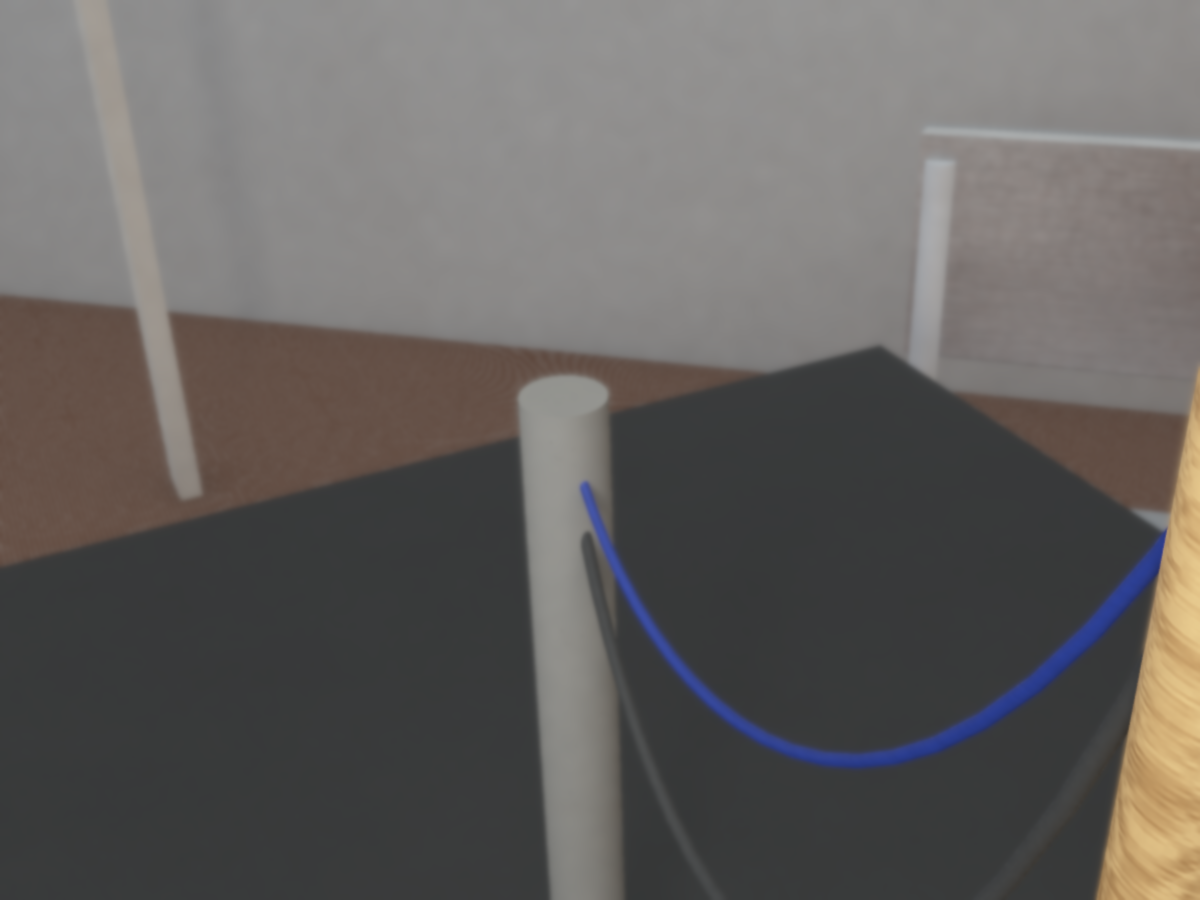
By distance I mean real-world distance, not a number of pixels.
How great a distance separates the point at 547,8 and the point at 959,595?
1.973 meters

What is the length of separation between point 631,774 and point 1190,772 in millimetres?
524

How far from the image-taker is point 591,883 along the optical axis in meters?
0.517

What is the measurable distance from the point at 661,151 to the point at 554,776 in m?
2.252

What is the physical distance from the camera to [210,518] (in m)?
0.923

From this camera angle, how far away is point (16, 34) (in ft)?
9.555

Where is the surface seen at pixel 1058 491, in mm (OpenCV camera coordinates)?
(288, 26, 919)

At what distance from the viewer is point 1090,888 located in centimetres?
63.7

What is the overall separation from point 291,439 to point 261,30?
0.784m

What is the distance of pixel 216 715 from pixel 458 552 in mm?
184

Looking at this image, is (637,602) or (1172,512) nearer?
(1172,512)

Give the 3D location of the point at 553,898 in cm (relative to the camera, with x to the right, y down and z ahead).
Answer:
(-1.7, 16.2, 53.1)

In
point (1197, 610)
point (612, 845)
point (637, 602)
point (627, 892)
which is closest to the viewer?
point (1197, 610)

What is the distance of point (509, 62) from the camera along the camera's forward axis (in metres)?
2.648

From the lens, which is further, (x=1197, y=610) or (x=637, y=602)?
(x=637, y=602)

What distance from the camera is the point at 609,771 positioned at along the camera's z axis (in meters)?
0.496

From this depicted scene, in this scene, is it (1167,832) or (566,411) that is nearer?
(1167,832)

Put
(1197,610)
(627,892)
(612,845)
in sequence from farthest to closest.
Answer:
(627,892) → (612,845) → (1197,610)

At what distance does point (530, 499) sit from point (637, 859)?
0.277 metres

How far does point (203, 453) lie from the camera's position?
2598mm

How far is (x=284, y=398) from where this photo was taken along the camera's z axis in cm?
277.3

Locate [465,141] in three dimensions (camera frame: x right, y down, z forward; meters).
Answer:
(-0.252, -0.579, 2.749)

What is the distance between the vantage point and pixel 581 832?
50.4 centimetres
